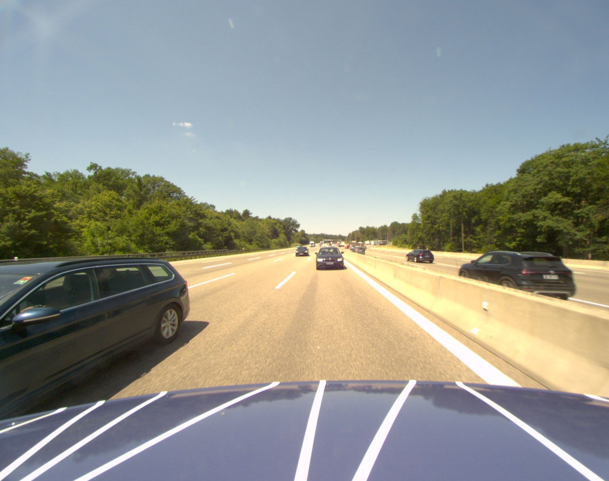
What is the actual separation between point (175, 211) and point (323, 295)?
48.8m

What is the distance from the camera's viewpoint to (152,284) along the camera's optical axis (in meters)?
4.36

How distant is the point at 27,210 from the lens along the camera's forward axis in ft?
76.4

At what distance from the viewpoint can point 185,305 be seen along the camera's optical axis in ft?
16.6

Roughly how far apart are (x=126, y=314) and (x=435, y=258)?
25190 mm

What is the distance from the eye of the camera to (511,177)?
63.0 m

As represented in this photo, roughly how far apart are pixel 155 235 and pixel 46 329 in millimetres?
41704

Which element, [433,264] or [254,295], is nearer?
[254,295]

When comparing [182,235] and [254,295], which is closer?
[254,295]

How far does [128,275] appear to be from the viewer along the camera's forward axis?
156 inches

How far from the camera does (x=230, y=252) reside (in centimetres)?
5503

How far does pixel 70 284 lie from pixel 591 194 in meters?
72.1

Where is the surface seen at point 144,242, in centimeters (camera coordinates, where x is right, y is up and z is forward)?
(-2209, -28, 3875)

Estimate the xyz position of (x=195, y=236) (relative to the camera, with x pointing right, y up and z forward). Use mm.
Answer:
(-20563, 610, 52588)

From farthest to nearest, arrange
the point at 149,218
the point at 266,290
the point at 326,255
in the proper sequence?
the point at 149,218
the point at 326,255
the point at 266,290

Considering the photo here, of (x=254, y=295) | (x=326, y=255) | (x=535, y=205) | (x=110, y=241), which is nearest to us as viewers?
(x=254, y=295)

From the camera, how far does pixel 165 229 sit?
45725mm

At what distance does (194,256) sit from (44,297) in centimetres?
4018

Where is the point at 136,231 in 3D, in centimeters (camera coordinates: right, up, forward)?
(-2268, 120, 3810)

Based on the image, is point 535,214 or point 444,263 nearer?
point 444,263

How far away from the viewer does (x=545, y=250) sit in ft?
184

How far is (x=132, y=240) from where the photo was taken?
3916 centimetres

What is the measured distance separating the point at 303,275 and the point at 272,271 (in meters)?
3.22
